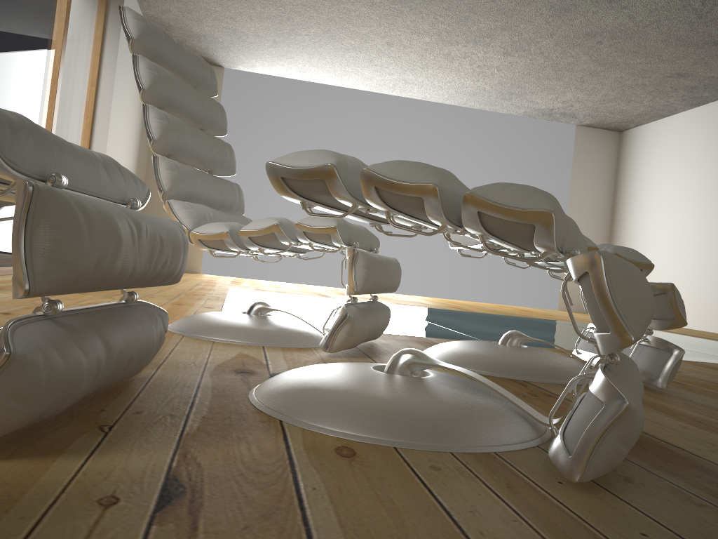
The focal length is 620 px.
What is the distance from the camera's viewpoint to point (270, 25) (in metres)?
5.88

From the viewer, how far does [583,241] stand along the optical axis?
1.23 metres

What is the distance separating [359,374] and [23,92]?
3.33 meters

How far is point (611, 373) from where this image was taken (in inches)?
34.3

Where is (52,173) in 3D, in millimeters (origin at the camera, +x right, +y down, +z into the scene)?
(-382, -96, 775)

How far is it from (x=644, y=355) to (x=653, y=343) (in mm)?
44

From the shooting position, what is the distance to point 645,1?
182 inches

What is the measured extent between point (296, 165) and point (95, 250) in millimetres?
340

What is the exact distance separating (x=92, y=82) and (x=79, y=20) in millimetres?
624

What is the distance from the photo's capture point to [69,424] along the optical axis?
0.82 metres

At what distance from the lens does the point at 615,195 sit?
8.25 m

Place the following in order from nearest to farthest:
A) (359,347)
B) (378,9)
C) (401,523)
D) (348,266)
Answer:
(401,523) < (348,266) < (359,347) < (378,9)

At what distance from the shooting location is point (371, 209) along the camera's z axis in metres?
1.05

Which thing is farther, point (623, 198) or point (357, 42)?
point (623, 198)

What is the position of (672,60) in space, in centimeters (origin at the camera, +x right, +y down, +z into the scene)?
(285, -173, 565)

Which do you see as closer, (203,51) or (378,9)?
(378,9)

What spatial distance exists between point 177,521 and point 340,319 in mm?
1117

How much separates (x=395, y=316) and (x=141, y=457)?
2931 millimetres

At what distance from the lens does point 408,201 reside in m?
0.91

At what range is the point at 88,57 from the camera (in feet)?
15.8

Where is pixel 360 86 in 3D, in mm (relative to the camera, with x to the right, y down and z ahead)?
(13, -1983, 7516)

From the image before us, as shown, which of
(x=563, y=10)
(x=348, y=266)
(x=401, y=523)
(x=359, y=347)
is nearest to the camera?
(x=401, y=523)

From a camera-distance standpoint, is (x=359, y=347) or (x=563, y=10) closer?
(x=359, y=347)
